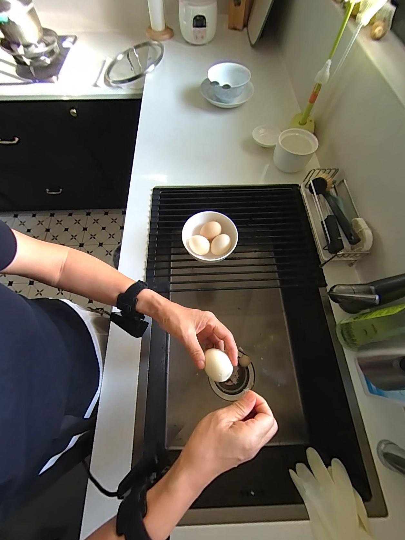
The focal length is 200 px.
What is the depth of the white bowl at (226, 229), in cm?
48.6
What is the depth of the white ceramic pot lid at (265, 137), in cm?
64.6
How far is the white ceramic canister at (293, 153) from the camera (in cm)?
59.4
